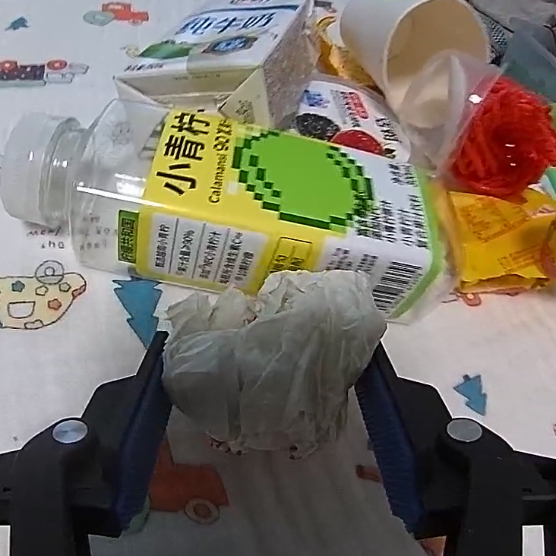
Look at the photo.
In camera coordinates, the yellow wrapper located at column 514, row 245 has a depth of 187 millimetres.
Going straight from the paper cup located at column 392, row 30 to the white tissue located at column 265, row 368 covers 176 millimetres.
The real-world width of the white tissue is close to 47 millimetres.
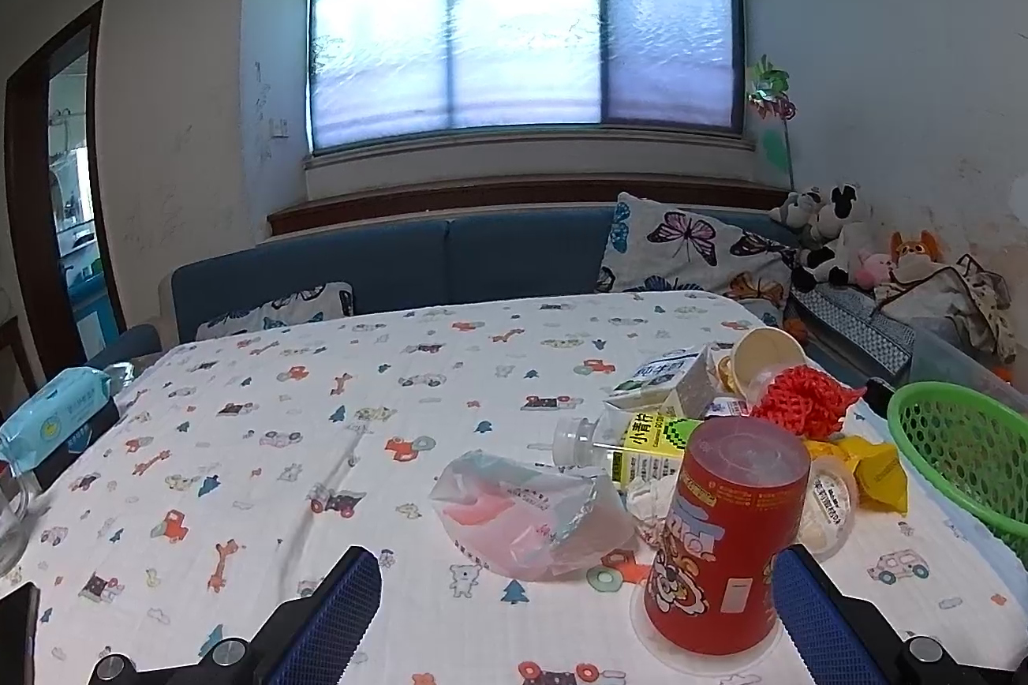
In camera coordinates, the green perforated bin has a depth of 477 millimetres.
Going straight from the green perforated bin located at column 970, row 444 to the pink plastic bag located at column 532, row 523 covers 578 millimetres.
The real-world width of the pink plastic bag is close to 68 millimetres.
